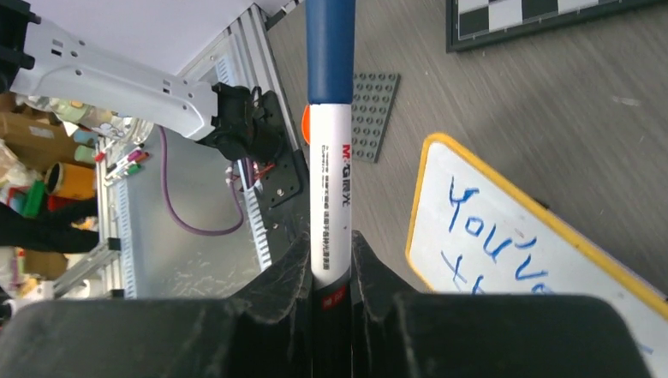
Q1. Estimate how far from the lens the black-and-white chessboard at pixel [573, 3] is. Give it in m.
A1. 0.387 metres.

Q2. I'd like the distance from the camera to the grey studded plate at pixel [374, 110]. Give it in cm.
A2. 51.4 centimetres.

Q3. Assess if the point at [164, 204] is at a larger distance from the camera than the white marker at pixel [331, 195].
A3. Yes.

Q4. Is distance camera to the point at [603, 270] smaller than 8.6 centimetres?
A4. No.

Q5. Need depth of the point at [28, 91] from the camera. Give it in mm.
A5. 349 millimetres.

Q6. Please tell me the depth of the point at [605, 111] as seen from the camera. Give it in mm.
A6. 369 millimetres.

